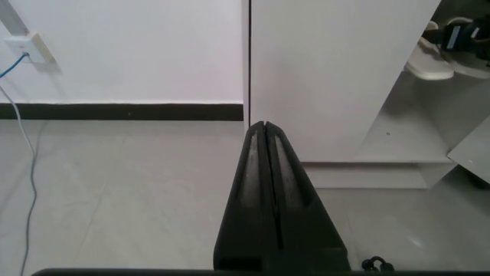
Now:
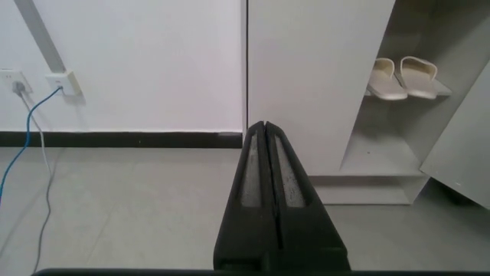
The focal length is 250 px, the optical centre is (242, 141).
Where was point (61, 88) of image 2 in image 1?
[27, 55]
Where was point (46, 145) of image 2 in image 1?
[23, 118]
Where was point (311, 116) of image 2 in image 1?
[329, 100]
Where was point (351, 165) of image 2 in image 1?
[368, 150]
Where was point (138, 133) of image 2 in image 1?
[126, 106]
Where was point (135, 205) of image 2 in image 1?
[127, 188]
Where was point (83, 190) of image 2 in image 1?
[69, 171]
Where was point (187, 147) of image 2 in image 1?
[183, 120]
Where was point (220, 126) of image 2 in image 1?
[219, 97]
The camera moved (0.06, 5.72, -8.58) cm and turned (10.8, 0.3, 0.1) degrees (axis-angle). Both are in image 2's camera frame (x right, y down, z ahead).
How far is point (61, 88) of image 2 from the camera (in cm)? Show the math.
Match in image 1: (27, 55)
Lens distortion: small
Corrected for the turn = (27, 55) rotated by (-10.8, -0.3, -0.1) degrees = (34, 105)
Disparity in x = 34 - 61 = -27 px
Pixels from centre = 34 - 242 = -208 px
Depth = (focal length · move right - pixels from centre · move ahead) / disparity = (250 · 0.06 - (-208) · (-8.58)) / (-27) = (15 - 1784.64) / (-27) = -1769.64 / (-27) = 65.5 cm
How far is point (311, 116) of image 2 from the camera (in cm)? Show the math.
Match in image 1: (329, 100)
Lens distortion: small
Corrected for the turn = (329, 100) rotated by (-10.8, -0.3, -0.1) degrees = (326, 147)
Disparity in y = 147 - 116 = 31 px
Pixels from centre = 147 - 141 = 6 px
Depth = (focal length · move down - pixels from centre · move ahead) / disparity = (250 · 5.72 - 6 · (-8.58)) / 31 = (1430 - (-51.48)) / 31 = 1481.48 / 31 = 47.8 cm
